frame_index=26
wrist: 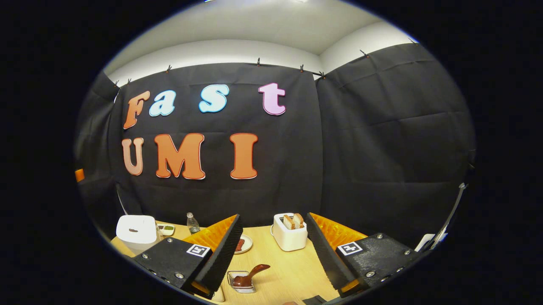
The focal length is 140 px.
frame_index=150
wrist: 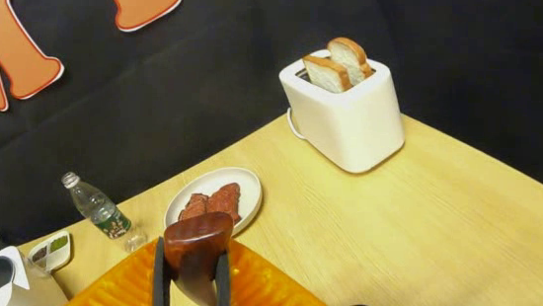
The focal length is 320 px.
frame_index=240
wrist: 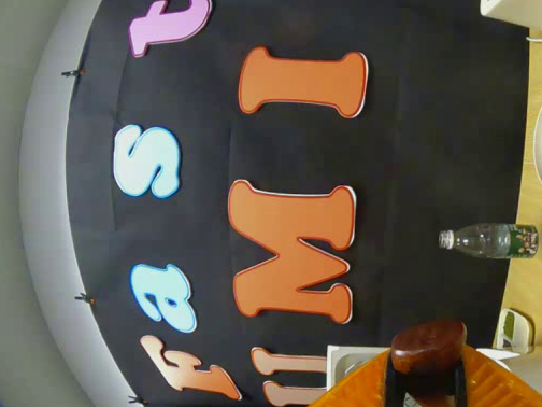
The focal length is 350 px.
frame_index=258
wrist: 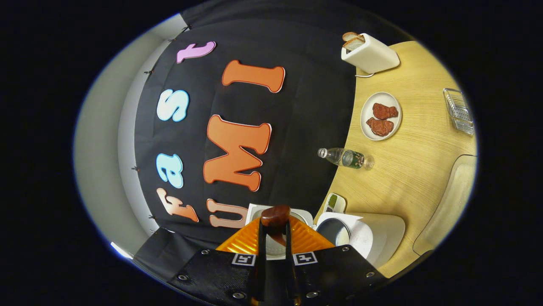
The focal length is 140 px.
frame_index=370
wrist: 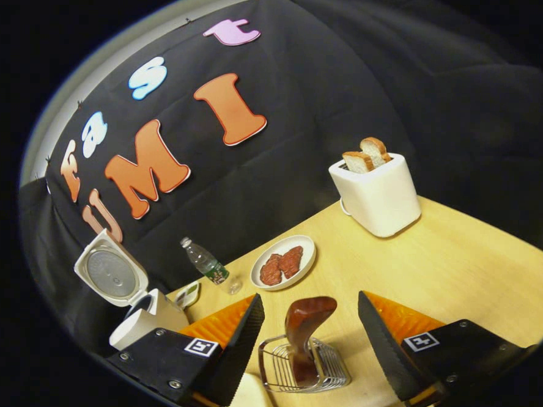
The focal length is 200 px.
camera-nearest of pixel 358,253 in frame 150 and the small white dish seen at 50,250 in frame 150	pixel 358,253 in frame 150
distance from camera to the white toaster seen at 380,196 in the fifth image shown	30.0 centimetres
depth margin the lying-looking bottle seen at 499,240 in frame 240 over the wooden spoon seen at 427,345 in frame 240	34.1 centimetres
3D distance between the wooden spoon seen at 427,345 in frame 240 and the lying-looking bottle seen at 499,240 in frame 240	45.2 centimetres
